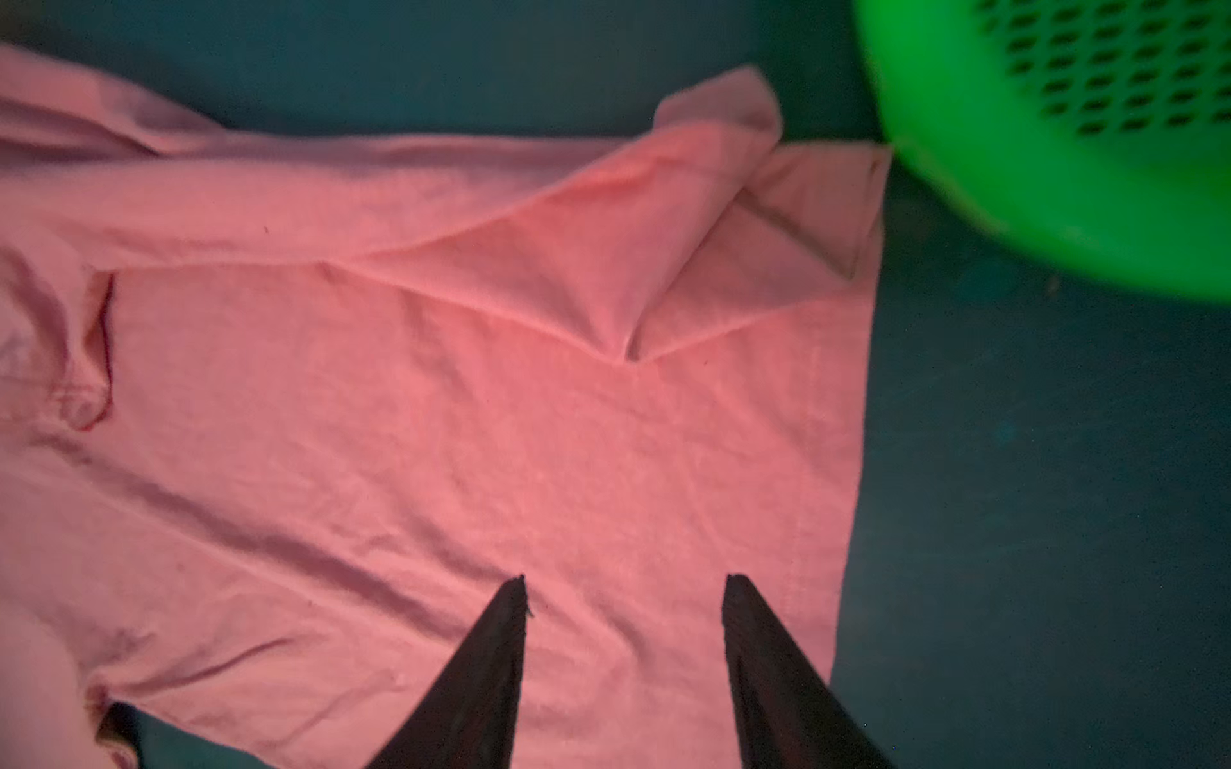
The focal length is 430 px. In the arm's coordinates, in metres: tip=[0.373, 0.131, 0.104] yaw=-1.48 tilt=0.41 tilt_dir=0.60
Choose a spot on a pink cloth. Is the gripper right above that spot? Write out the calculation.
Pink cloth: at (378, 375)
Where the gripper would land: (658, 461)
Offset right in the picture ≈ -0.134 m
Offset up in the picture ≈ 0.032 m
Picture right, in the arm's axes = (cos(yaw), sin(yaw)) = (cos(-1.48), sin(-1.48)) = (0.091, -0.996)
Picture up, in the arm's axes = (-sin(yaw), cos(yaw)) = (0.996, 0.091)
Move = offset right * picture right + offset up * picture up = -0.134 * (0.091, -0.996) + 0.032 * (0.996, 0.091) = (0.020, 0.136) m
Goal = tip + move = (0.373, 0.131) + (0.020, 0.136) = (0.393, 0.267) m
Length of the move = sqrt(0.020^2 + 0.136^2) = 0.137 m
Lined up (within 0.02 m)? 0.137 >= 0.02, so no
